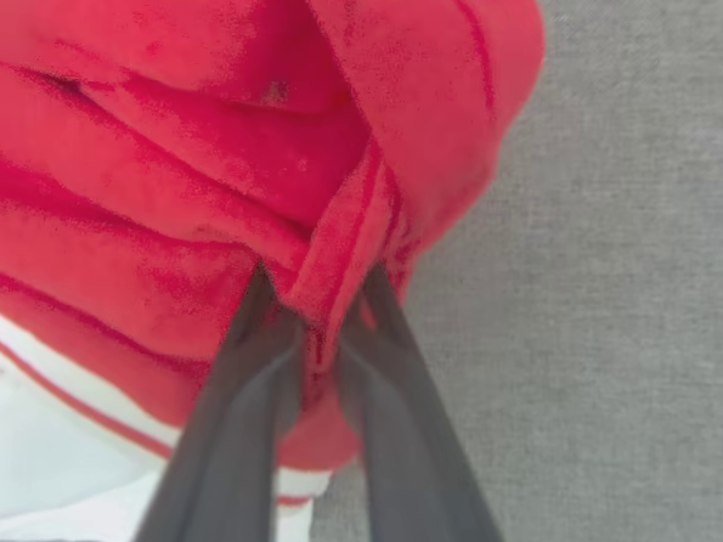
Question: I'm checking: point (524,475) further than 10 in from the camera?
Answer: no

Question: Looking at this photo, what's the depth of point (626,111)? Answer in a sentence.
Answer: Looking through the camera, point (626,111) is about 6.2 in away.

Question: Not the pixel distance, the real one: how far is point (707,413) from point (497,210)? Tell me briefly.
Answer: Straight-line distance, point (707,413) to point (497,210): 3.0 in.

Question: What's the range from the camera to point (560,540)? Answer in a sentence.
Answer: The camera is separated from point (560,540) by 6.5 in.

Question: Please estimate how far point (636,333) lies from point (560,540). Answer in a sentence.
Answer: A straight line from point (636,333) to point (560,540) would be 2.3 in long.

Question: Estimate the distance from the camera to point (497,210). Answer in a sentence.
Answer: The depth of point (497,210) is 6.3 in.

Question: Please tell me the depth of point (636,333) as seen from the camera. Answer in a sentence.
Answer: Point (636,333) has a depth from the camera of 6.3 in.

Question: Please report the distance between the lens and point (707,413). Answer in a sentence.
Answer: Seen from the camera, point (707,413) lies at a depth of 6.3 in.

